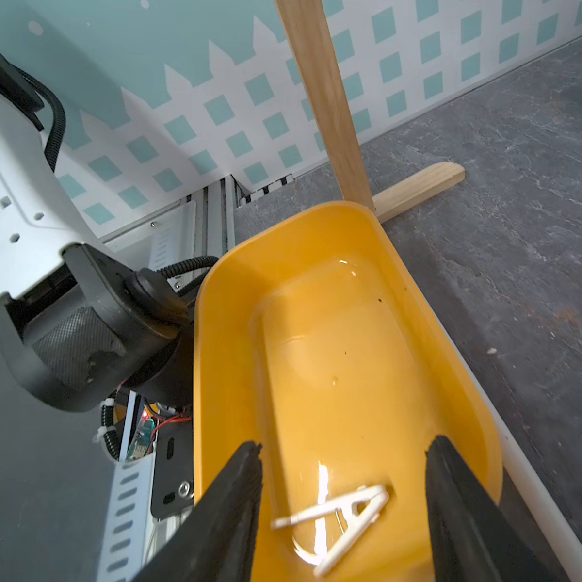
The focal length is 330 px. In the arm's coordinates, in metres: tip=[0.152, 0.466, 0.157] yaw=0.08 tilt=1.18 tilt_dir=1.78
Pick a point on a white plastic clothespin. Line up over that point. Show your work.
White plastic clothespin: pixel (373, 495)
Where the gripper would land: (408, 523)
Gap right in the image ≈ -0.020 m
Gap up in the image ≈ 0.014 m
Image right, in the arm's axes = (cos(yaw), sin(yaw)) = (cos(0.08), sin(0.08)) = (0.997, 0.080)
Image up, in the arm's axes = (-sin(yaw), cos(yaw)) = (-0.080, 0.997)
Move = gap right * image right + gap up * image up = -0.020 * (0.997, 0.080) + 0.014 * (-0.080, 0.997) = (-0.021, 0.012) m
Target = tip + move = (0.152, 0.466) + (-0.021, 0.012) = (0.131, 0.478) m
Length of the move = sqrt((-0.021)^2 + 0.012^2) = 0.024 m
Lined up already (within 0.02 m)? 0.024 >= 0.02, so no
